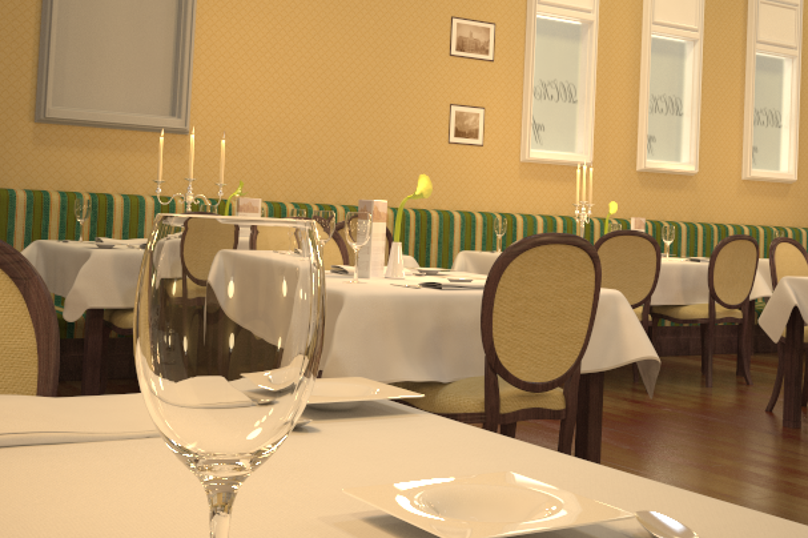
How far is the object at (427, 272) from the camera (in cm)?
457.7
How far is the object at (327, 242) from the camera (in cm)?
429.5
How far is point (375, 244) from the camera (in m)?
4.149
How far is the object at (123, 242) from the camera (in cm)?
627.2
